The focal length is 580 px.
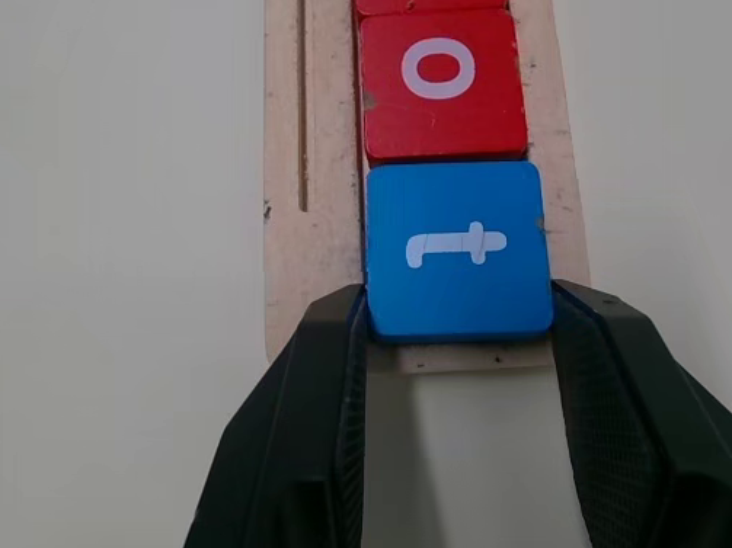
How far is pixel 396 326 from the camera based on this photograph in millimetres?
94

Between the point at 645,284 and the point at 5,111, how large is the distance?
150 millimetres

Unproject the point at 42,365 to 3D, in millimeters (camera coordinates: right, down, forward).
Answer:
(-68, 19, 124)

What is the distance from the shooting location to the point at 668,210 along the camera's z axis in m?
0.119

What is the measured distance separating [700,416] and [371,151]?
75 millimetres

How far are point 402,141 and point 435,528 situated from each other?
0.075m

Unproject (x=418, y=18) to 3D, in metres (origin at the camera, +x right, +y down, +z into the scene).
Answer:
(0.011, -0.054, 0.118)

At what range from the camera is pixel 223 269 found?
0.404 feet

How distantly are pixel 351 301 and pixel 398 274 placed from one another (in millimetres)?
10

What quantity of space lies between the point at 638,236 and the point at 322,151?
6.9 cm

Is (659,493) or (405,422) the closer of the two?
(659,493)

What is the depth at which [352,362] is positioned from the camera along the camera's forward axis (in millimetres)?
75

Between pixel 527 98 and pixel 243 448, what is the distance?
9.2cm

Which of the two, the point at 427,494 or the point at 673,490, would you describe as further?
the point at 427,494

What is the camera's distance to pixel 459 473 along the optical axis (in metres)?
0.111

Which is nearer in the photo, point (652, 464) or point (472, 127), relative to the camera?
point (652, 464)

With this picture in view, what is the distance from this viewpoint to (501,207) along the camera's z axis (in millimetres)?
97

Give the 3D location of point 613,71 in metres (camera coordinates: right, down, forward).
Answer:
(0.056, -0.046, 0.125)

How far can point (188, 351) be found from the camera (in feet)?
0.397

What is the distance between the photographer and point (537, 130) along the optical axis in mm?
119

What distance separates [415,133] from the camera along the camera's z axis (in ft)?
0.372
